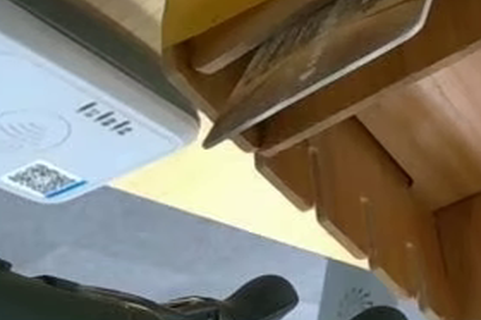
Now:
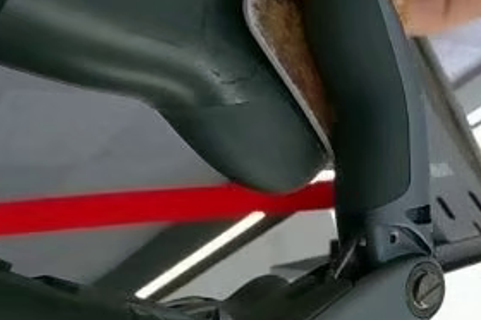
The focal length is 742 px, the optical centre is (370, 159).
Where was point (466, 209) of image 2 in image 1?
out of view
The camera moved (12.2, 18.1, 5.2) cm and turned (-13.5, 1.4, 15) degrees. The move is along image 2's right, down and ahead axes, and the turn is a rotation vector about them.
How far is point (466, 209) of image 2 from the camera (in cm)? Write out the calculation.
Match in image 1: out of view, so can't triangulate
Depth ≈ 130.6 cm
